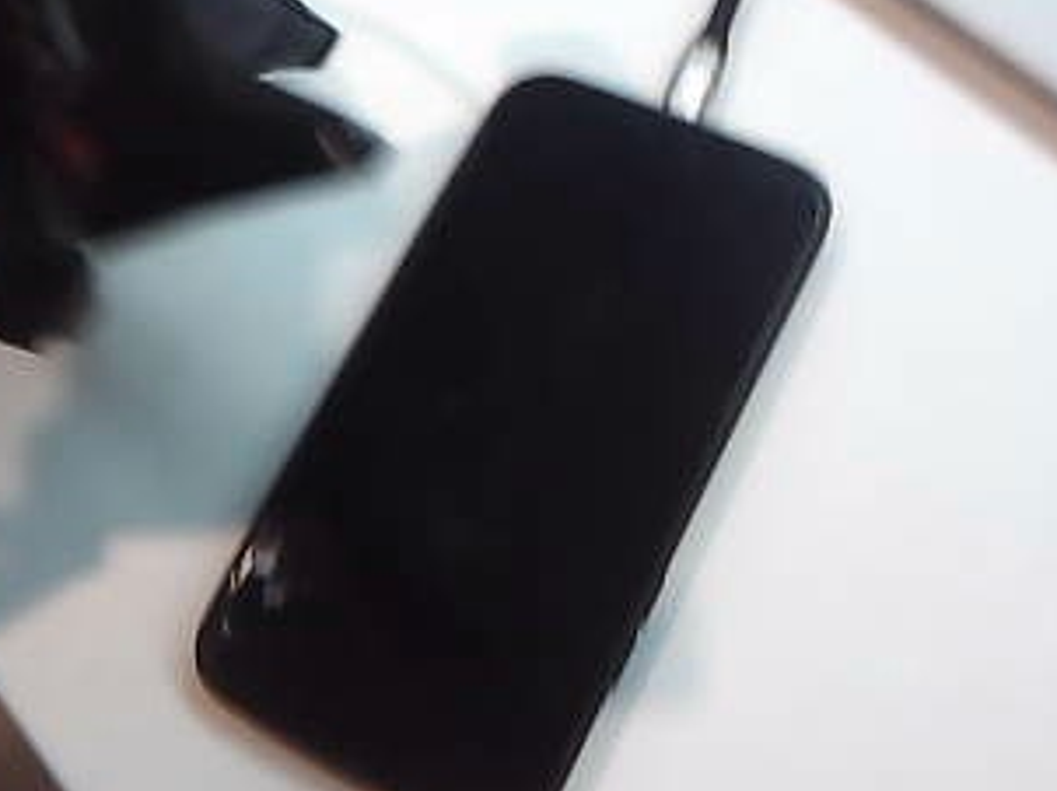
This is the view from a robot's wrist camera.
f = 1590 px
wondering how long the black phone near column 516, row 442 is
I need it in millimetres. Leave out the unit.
161

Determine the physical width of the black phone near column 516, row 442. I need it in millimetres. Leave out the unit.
82

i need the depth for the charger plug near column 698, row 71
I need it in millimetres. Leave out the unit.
374

